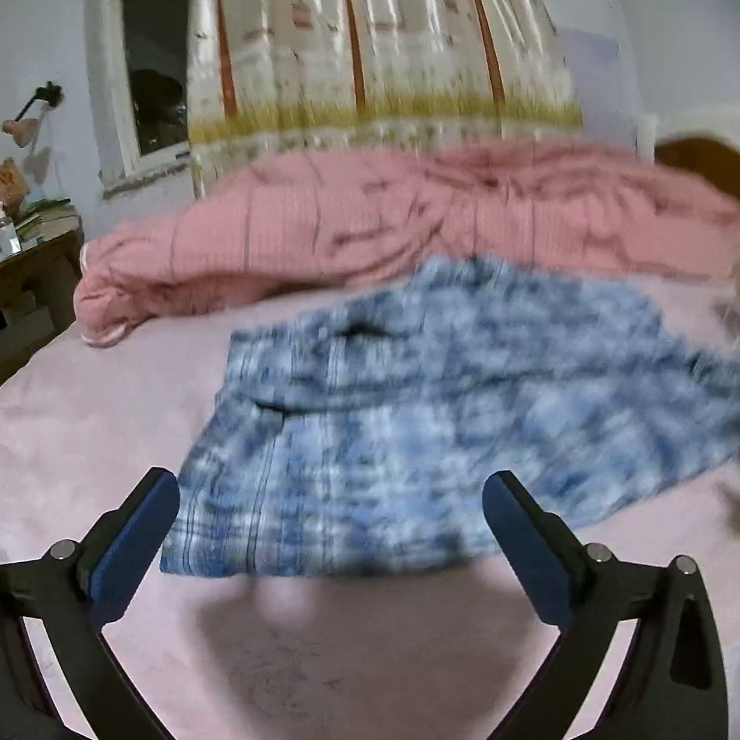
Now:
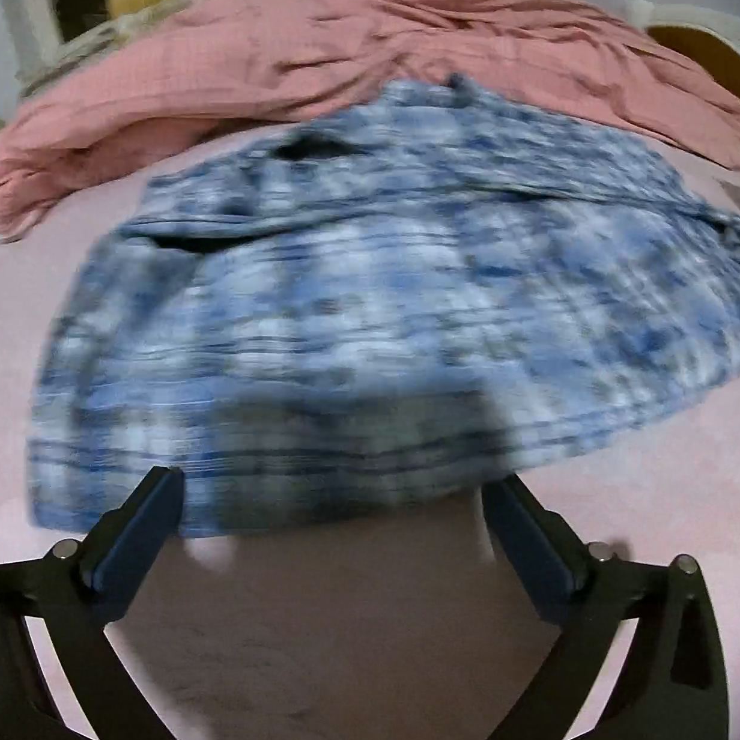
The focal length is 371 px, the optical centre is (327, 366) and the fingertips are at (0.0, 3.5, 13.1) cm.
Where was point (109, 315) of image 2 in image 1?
[227, 449]
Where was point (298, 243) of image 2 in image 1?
[350, 418]
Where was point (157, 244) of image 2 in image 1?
[259, 406]
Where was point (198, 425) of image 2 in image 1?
[285, 520]
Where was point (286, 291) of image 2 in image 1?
[341, 448]
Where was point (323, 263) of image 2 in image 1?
[365, 432]
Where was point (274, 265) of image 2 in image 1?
[334, 430]
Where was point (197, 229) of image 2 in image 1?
[286, 402]
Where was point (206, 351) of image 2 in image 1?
[291, 480]
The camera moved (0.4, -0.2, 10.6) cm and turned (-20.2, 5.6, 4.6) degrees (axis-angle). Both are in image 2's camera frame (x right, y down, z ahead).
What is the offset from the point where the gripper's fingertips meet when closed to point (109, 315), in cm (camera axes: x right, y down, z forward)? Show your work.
In image 1: (227, 449)
Lens distortion: too large to triangulate
Depth ≈ 15.4 cm
Right of the camera ≈ -10.4 cm
Down from the camera ≈ -2.4 cm
From the fingertips = (right, down, depth) − fingertips = (-10.4, -2.4, 15.4) − (0.0, 3.5, 13.1) = (-10.4, -5.9, 2.3) cm
Would closing now pinch that exact spot? no
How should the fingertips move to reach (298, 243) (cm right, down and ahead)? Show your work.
In image 1: (350, 418)
Lens distortion: too large to triangulate
Depth ≈ 18.2 cm
Right of the camera ≈ -1.4 cm
Down from the camera ≈ -6.3 cm
From the fingertips = (right, down, depth) − fingertips = (-1.4, -6.3, 18.2) − (0.0, 3.5, 13.1) = (-1.4, -9.8, 5.1) cm
Would closing now pinch that exact spot? no
